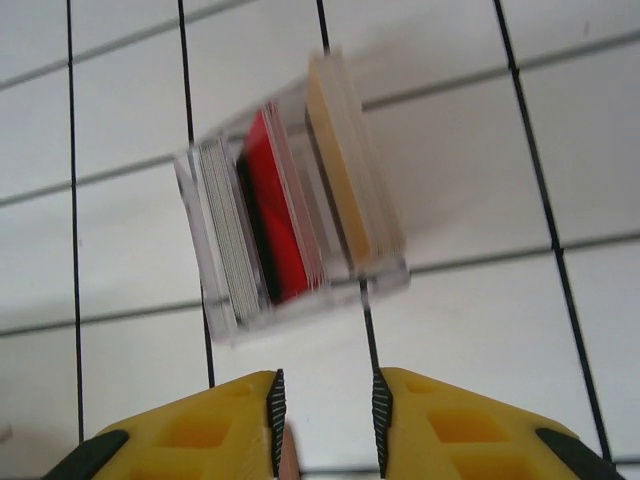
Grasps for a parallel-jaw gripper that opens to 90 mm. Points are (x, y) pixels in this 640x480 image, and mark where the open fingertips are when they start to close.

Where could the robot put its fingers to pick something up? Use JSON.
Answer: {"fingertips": [[308, 194], [407, 157]]}

